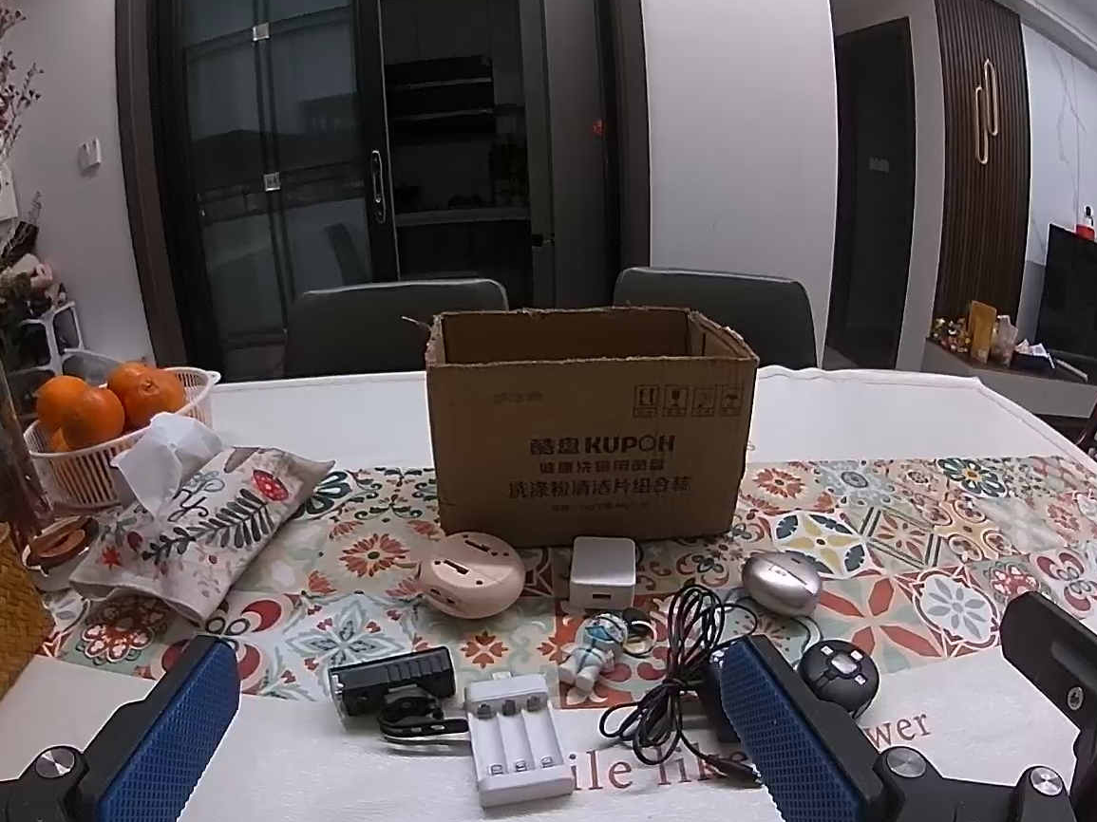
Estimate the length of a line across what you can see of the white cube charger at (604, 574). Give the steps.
Actual size ≈ 4.5 cm
Edge pixels: (569, 573), (637, 576)
Apparent size = √((637 − 569)² + (576 − 573)²) = 68 px
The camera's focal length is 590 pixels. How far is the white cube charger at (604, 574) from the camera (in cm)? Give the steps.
Depth = focal length × actual size ÷ apparent size = 590 × 4.5 ÷ 68 = 39.0 cm
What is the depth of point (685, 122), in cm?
127.4
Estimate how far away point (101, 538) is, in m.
0.382
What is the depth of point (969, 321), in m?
1.917
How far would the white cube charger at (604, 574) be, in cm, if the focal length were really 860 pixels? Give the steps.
Depth = focal length × actual size ÷ apparent size = 860 × 4.5 ÷ 68 = 56.9 cm
